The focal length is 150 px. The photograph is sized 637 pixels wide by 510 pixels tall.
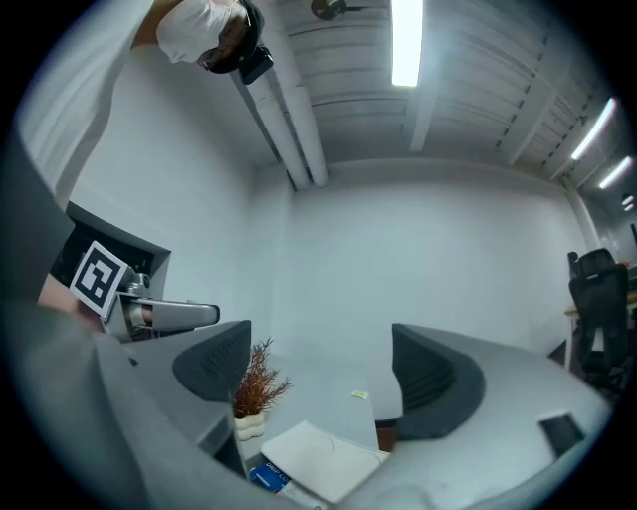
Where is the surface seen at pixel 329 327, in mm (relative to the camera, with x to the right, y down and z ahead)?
(78, 601, 1126)

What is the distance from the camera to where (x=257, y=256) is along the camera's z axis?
1226 millimetres

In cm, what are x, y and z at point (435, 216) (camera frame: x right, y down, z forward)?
(106.6, -32.9, 117.1)

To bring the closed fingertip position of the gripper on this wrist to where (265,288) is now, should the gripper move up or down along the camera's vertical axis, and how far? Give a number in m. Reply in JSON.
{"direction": "down", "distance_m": 0.230}

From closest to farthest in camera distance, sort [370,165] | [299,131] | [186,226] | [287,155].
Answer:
1. [186,226]
2. [299,131]
3. [287,155]
4. [370,165]

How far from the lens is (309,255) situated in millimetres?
1365

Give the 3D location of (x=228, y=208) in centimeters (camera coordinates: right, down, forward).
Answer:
(-78.6, -37.4, 114.5)

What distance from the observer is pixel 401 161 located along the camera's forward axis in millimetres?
1365

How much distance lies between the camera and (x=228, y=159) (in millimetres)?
1121

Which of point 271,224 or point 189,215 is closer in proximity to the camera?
point 189,215

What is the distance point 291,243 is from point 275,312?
0.662 metres

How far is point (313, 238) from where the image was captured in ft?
4.624

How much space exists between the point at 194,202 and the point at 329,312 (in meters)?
1.289

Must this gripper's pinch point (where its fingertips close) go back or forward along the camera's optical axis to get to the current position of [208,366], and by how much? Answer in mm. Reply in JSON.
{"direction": "back", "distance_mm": 65}

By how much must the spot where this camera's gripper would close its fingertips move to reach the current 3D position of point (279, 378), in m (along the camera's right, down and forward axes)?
(-0.201, 0.587, 0.512)

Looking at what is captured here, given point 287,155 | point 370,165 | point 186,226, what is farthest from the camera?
point 370,165

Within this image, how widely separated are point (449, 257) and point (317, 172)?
144.9 cm

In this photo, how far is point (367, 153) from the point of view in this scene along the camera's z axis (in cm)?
143.3

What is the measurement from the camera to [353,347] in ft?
3.392

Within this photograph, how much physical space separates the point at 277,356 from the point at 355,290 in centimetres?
78.2

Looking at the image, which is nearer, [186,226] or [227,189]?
[186,226]

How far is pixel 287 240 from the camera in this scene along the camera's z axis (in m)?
1.404

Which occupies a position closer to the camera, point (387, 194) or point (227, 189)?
point (227, 189)

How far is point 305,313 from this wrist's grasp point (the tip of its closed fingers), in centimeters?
120.1

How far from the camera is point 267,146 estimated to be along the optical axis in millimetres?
1323

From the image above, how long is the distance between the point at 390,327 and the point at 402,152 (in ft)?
5.664

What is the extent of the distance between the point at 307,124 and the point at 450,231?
149.7cm
